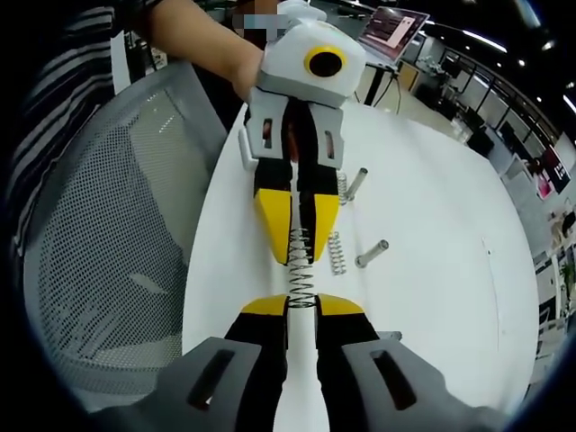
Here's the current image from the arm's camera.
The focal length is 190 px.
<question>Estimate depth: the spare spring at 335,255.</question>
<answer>Close to 8.9 in.</answer>
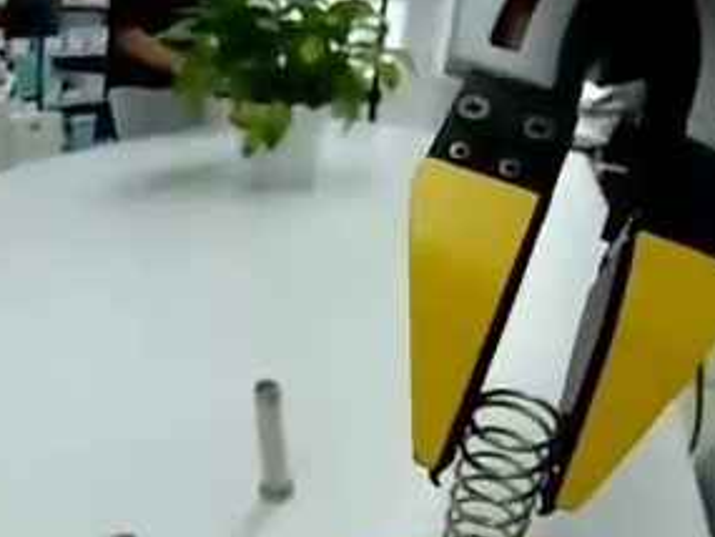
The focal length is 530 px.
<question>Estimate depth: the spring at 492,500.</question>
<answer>Close to 3.2 in.</answer>
